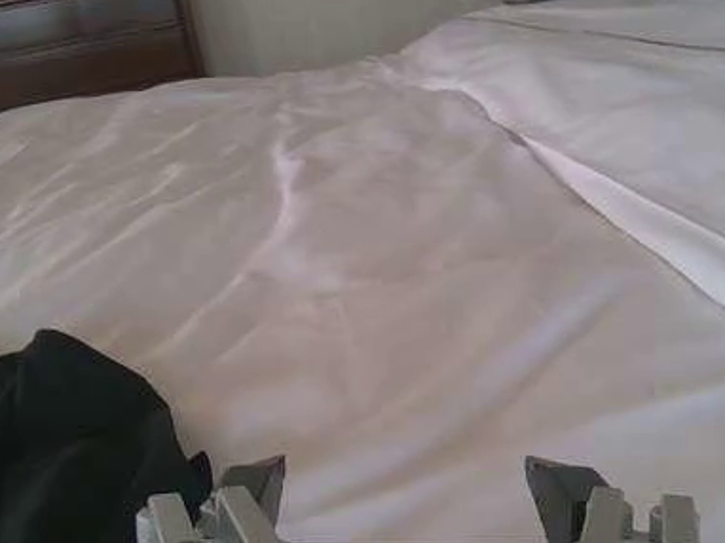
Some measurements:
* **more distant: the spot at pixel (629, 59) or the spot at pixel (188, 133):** The spot at pixel (188, 133).
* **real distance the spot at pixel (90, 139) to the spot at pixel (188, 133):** 17 cm.
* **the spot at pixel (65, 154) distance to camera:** 99 cm.
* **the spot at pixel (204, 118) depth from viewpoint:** 112 cm.
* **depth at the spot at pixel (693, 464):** 27 cm.
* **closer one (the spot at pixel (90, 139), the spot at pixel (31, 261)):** The spot at pixel (31, 261).
